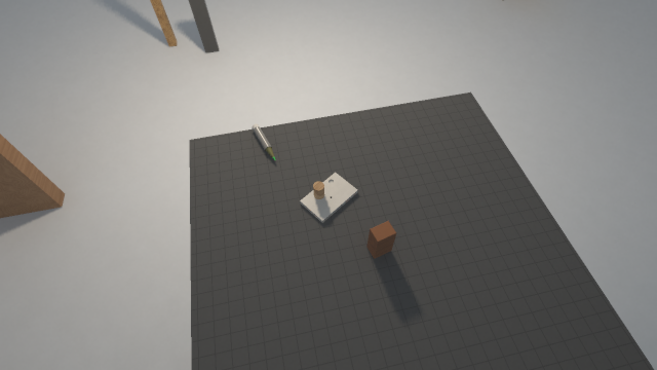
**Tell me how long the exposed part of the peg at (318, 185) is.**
3.5 centimeters.

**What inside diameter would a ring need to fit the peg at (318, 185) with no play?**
2.4 centimeters.

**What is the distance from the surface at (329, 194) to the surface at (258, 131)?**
25.3 centimeters.

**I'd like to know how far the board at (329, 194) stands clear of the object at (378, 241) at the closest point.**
10.3 centimeters.

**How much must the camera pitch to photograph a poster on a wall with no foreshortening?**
55°.

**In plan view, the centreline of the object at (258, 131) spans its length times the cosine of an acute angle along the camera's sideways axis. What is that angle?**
61°.

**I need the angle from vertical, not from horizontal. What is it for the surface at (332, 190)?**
90°.

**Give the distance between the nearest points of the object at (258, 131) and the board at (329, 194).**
12.3 centimeters.

